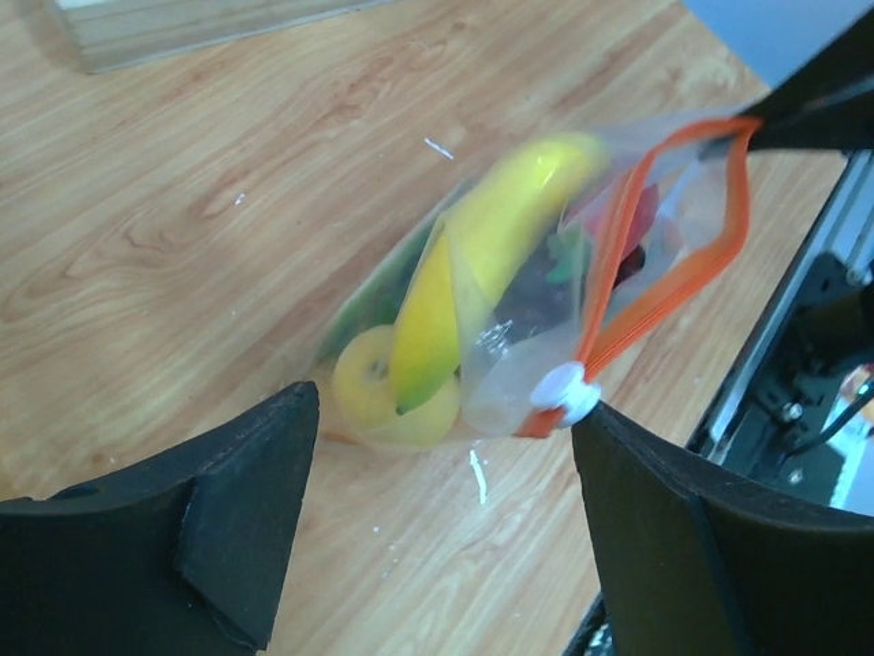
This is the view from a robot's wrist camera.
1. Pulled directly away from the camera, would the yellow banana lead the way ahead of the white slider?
yes
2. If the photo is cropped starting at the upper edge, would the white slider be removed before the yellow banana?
no
